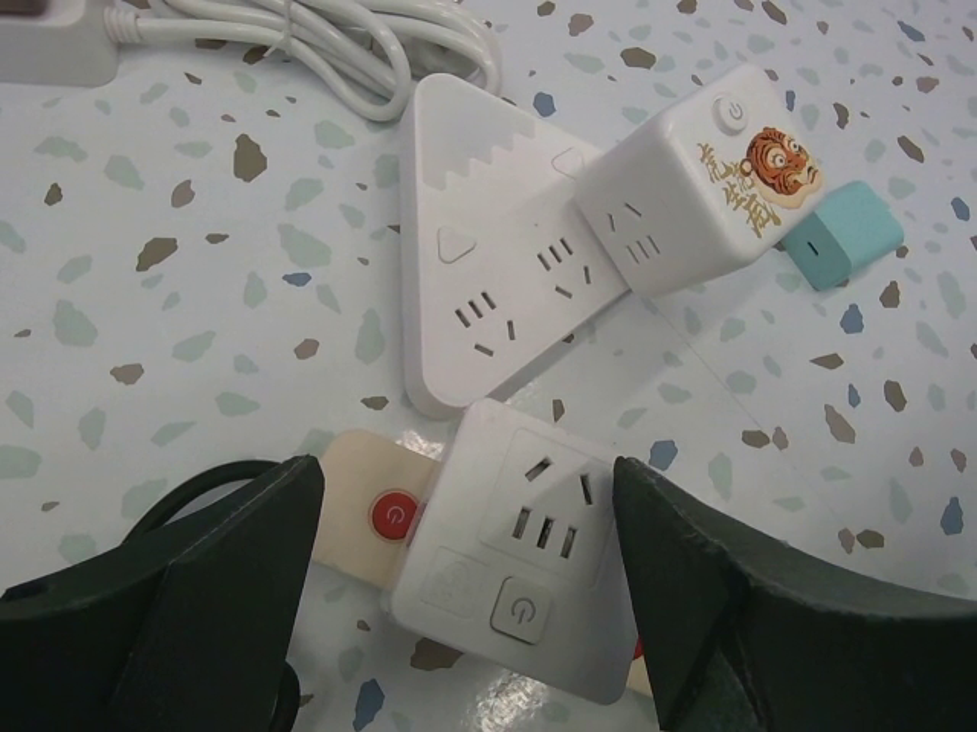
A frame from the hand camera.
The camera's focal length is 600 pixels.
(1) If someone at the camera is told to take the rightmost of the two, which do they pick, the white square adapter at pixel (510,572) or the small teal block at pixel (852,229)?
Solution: the small teal block
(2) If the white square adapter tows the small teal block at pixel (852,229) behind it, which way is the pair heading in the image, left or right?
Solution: left
